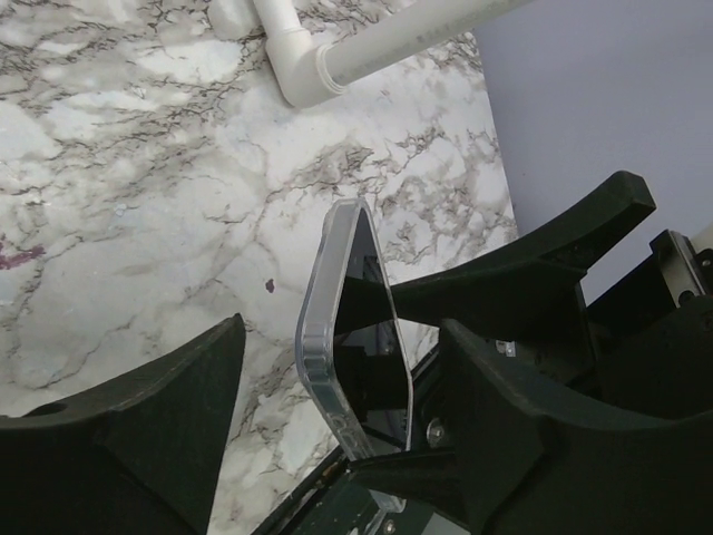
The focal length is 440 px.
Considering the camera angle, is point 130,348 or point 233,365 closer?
point 233,365

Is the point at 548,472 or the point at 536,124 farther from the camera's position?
the point at 536,124

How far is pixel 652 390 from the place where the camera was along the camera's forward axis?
13.9 centimetres

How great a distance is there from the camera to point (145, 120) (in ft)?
0.801

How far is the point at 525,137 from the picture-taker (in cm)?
63.3

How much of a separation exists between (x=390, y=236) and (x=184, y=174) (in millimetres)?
203

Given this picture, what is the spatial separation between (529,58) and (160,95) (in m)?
0.519

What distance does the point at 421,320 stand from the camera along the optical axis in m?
0.218

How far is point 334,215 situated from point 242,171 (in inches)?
6.49

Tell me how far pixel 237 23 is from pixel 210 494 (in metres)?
0.295

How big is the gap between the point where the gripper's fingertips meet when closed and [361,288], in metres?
0.016

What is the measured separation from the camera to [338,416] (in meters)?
0.134

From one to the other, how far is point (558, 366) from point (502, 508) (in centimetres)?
12.2

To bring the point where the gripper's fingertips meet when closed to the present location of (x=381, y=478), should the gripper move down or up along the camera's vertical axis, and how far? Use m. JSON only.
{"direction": "down", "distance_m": 0.055}

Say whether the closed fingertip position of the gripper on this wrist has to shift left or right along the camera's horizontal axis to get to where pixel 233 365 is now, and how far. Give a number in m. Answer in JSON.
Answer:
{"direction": "left", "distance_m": 0.032}

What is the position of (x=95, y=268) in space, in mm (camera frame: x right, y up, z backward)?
(-135, 3, -220)

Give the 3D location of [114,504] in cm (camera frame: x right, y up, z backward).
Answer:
(-4.0, -3.7, -7.0)

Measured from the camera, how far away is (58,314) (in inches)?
8.15

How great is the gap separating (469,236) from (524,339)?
12.95 inches

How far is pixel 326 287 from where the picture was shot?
12.9cm

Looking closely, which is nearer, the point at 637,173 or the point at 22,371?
the point at 22,371

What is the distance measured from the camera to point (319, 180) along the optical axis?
13.58 inches

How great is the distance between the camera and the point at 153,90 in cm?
24.8

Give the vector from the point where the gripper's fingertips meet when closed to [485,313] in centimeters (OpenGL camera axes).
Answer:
(6.7, -0.1, -6.0)

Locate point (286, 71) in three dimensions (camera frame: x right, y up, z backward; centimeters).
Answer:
(-5.1, 13.9, -30.0)

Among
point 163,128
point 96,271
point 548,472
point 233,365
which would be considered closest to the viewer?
point 548,472

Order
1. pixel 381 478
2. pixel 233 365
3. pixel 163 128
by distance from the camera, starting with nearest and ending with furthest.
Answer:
pixel 233 365 → pixel 381 478 → pixel 163 128
